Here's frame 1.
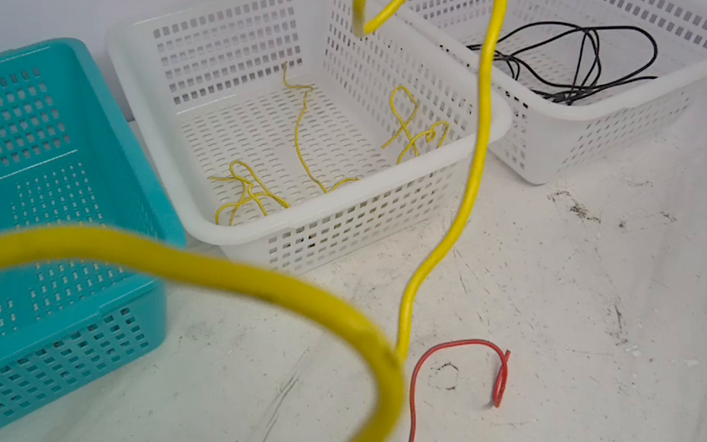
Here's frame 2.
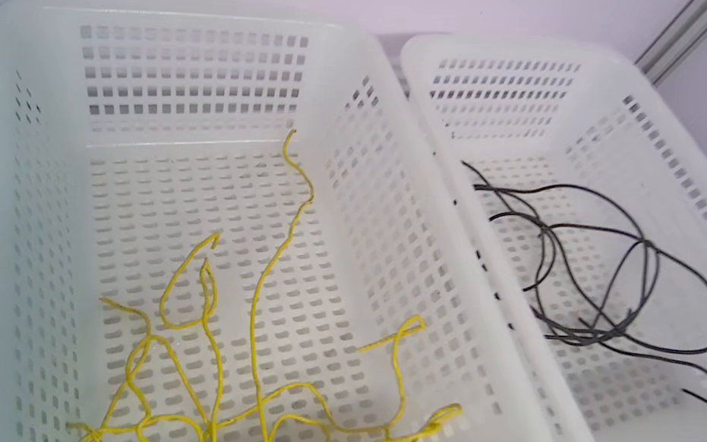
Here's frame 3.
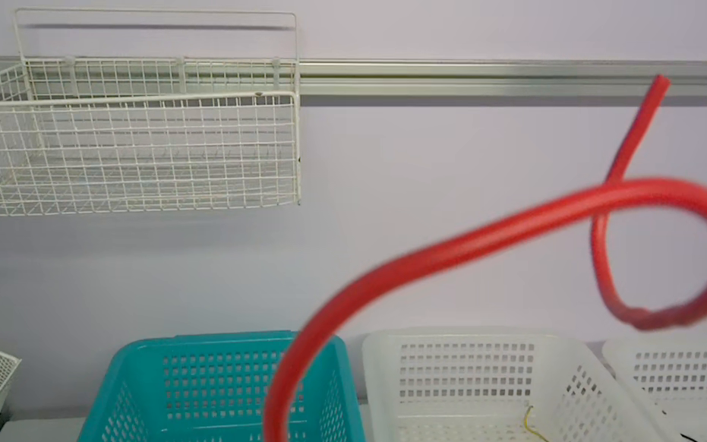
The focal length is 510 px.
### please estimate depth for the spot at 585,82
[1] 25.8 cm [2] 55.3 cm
2

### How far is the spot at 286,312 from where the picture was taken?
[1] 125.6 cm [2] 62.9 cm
2

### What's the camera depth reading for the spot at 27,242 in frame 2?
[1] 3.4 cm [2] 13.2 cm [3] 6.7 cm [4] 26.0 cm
4

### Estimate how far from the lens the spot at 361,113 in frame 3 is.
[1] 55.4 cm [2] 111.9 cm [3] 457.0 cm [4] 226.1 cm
1

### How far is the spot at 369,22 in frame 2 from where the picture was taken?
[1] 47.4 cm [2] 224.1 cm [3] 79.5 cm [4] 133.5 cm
1

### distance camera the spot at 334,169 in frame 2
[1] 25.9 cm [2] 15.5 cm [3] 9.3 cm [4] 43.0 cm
4

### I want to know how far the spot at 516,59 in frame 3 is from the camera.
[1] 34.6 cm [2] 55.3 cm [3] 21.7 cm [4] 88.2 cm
2

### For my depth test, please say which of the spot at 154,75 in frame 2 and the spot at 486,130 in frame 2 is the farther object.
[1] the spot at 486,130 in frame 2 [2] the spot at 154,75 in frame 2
1

